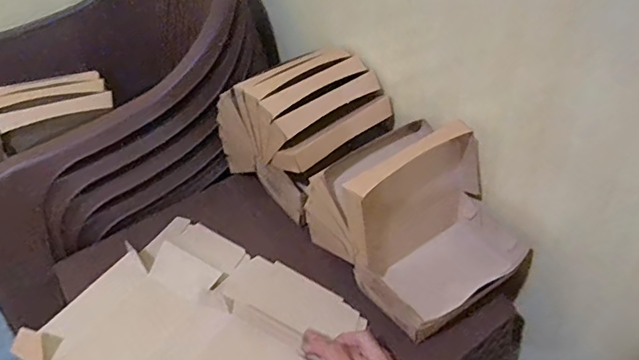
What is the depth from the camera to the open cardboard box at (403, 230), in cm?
62.5
